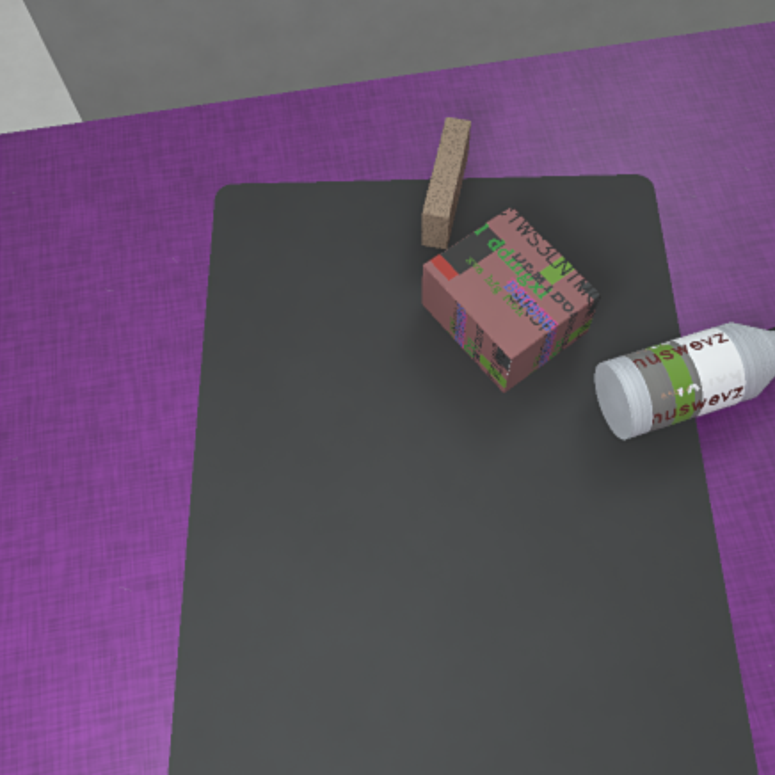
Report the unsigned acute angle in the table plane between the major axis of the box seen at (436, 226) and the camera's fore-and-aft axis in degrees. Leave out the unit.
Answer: 16
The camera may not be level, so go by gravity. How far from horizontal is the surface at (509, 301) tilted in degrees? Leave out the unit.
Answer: 0
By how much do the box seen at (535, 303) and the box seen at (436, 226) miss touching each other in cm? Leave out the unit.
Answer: 2.7
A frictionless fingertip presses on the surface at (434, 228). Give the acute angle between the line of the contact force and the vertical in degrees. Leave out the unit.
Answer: 90
